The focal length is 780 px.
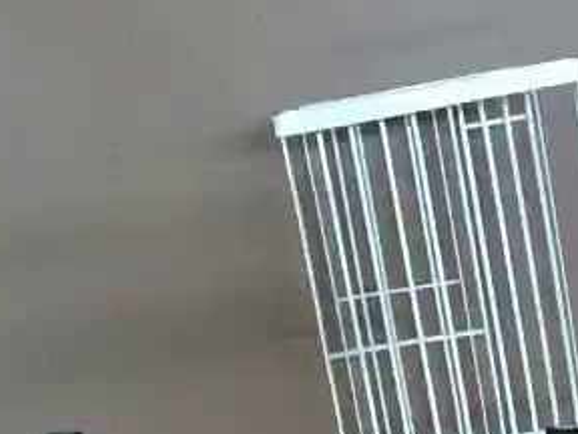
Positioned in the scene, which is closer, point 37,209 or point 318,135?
point 318,135

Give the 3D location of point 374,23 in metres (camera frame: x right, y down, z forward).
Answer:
(0.067, -0.151, 0.594)

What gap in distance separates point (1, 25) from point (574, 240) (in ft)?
1.593

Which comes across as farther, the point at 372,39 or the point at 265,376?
the point at 265,376

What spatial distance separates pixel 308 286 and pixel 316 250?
0.101ft

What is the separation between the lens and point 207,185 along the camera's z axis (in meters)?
0.628

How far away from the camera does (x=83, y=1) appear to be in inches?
24.24

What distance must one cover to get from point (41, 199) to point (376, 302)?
281 millimetres

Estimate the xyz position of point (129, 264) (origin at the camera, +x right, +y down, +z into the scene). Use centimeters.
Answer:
(-12.7, 3.7, 64.5)

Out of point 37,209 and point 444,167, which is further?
point 37,209

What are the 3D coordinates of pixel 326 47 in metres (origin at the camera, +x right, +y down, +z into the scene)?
(0.030, -0.133, 0.601)

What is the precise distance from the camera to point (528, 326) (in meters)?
0.620

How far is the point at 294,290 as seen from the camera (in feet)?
2.083

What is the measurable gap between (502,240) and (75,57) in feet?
1.200

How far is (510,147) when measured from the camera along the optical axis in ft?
1.898

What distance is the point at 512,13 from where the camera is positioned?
58.2cm

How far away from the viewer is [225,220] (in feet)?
2.071

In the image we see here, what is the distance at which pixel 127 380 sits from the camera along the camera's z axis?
66.1 centimetres

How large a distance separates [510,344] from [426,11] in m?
0.276

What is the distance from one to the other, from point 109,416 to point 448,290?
297 mm

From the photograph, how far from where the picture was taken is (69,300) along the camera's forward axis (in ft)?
2.149
